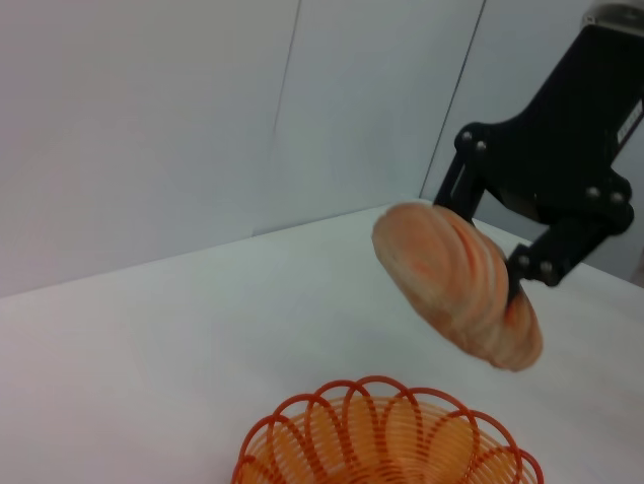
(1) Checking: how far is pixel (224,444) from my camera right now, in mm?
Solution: approximately 357 millimeters
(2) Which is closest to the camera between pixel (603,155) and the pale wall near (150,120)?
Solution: pixel (603,155)
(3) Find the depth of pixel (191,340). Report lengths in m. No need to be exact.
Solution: approximately 0.45 meters
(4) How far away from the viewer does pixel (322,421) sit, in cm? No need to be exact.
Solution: approximately 34 centimeters
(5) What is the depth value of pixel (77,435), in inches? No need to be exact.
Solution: approximately 13 inches
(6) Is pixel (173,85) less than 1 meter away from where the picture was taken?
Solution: yes
